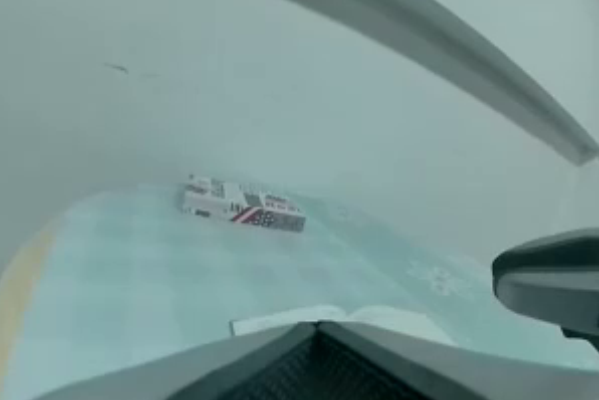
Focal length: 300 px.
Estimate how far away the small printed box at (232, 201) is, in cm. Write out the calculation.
Actual size ≈ 25.0 cm
Edge pixels: (183, 192), (304, 215)
Apparent size = sqrt((304 - 183)^2 + (215 - 192)^2) = 123 px
Distance from the camera = focal length * actual size / apparent size = 300 * 25.0 / 123 = 61.0 cm
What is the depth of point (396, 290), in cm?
49.6
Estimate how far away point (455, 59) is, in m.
1.15
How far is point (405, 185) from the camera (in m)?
1.18
